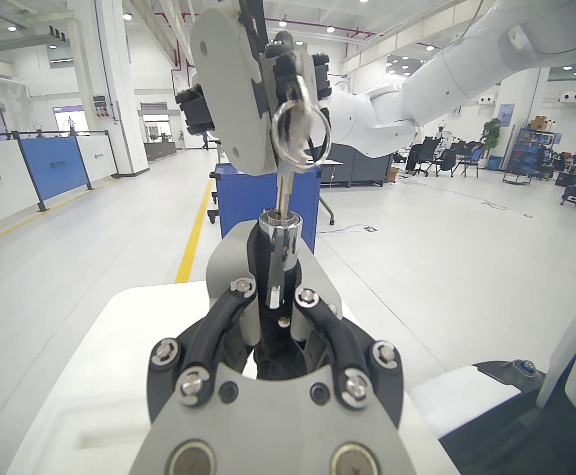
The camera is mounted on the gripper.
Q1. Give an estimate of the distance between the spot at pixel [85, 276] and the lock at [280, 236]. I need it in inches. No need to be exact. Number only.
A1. 84

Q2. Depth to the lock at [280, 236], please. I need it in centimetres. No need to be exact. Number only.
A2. 10

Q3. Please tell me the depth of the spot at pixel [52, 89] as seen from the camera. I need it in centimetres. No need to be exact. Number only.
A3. 467

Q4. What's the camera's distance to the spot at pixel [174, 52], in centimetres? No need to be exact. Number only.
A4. 627

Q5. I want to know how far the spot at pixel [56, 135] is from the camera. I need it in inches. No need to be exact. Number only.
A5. 142

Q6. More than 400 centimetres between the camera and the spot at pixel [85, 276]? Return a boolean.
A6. false

